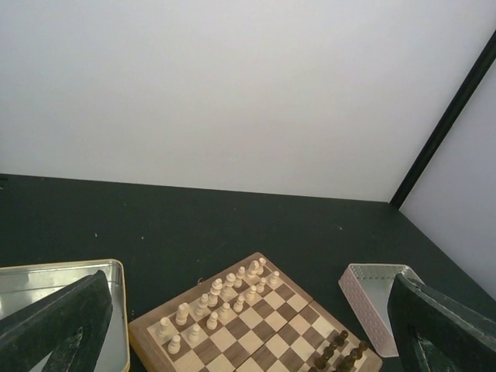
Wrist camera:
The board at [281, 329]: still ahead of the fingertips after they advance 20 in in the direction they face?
No

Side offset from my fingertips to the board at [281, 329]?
Right: 1.9 in

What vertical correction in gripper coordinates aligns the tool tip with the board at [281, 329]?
Down: 13.5 in

